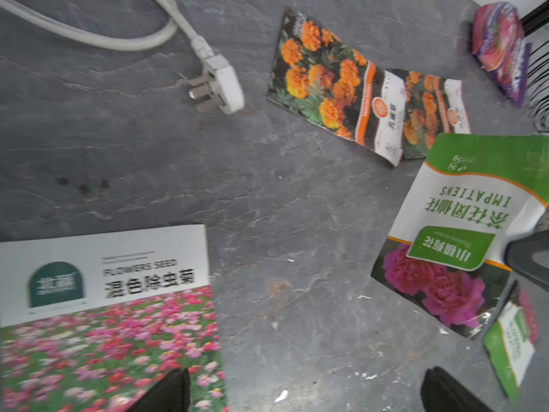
The leafy packet at 486,186 is positioned to the gripper's right.
From the hand camera's perspective, the leafy packet at 486,186 is offset from the gripper centerline by 29 millimetres up.
For the fingertips to be even with the leafy packet at 486,186, the arm must advance 125 millimetres.
